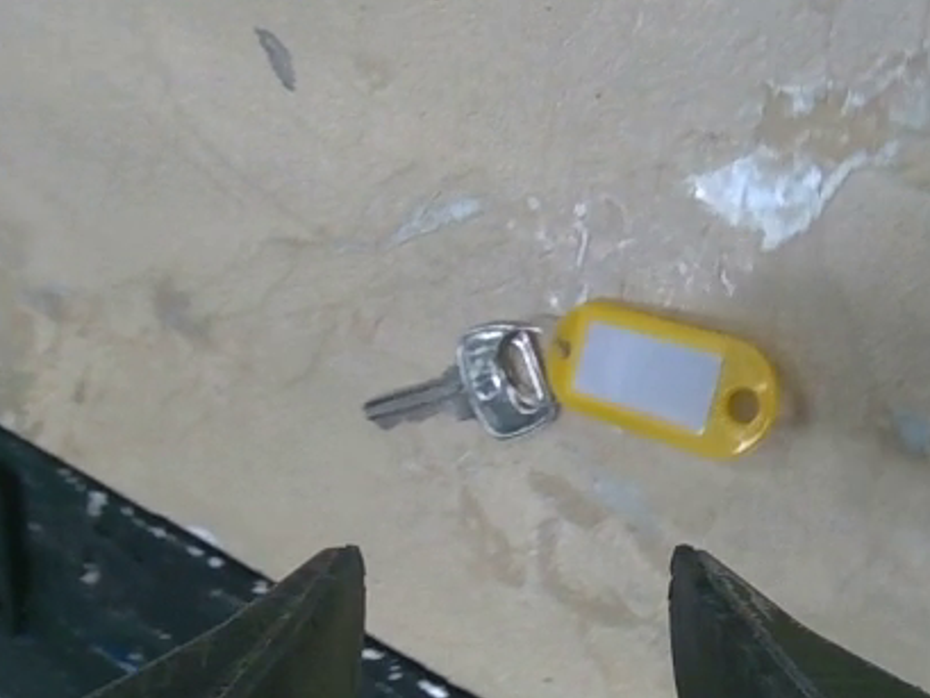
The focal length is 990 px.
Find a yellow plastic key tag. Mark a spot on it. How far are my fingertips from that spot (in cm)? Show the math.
Where the fingertips would meet: pixel (508, 628), depth ≈ 14.8 cm
Yellow plastic key tag: pixel (660, 376), depth ≈ 18.3 cm
Ahead = object depth - fingertip depth = 18.3 - 14.8 = 3.5 cm
Right of the fingertips ≈ 2.8 cm
Down from the fingertips ≈ -4.0 cm
Distance = √(ahead² + right² + down²) = √(3.5² + 2.8² + (-4.0)²) = 6.0 cm
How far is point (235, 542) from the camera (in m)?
0.283
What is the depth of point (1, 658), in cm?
38.3
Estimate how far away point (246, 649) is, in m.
0.101
